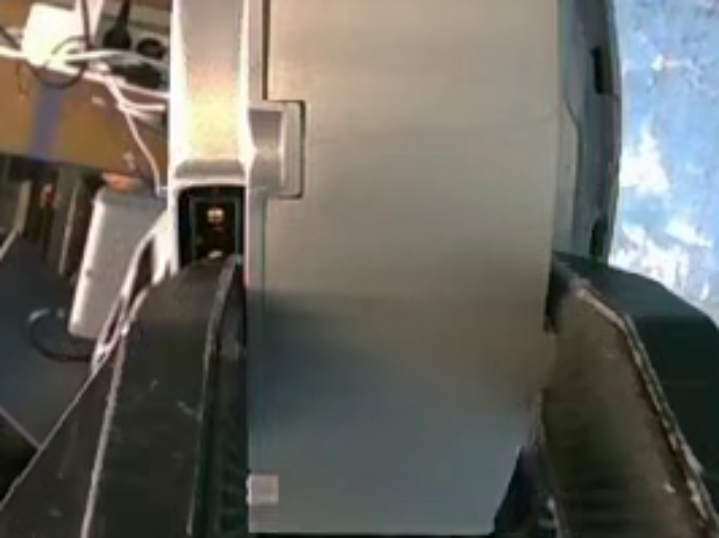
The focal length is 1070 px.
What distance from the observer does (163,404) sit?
72 millimetres

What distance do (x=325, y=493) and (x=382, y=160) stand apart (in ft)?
0.111

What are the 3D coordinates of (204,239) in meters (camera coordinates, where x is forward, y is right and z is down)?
(0.106, -0.016, -0.003)

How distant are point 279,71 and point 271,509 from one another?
43 mm

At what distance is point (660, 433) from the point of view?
0.073 m

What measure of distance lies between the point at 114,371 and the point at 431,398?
32 mm

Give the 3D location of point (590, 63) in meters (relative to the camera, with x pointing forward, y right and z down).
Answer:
(0.104, 0.022, -0.020)

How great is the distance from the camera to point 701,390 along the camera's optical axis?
0.075 metres

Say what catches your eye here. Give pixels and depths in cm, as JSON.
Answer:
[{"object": "housing", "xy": [401, 136], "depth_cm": 8.8}]

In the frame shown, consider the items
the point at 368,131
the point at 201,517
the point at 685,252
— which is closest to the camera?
the point at 201,517

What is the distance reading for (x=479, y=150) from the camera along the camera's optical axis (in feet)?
0.291

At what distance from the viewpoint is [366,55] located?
0.088 meters

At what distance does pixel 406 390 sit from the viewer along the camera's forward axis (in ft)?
0.314

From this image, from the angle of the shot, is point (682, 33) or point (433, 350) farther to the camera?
point (682, 33)

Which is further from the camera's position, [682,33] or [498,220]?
[682,33]

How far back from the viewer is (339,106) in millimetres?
88

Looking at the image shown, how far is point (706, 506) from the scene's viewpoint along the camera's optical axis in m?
0.068

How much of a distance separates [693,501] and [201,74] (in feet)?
0.199
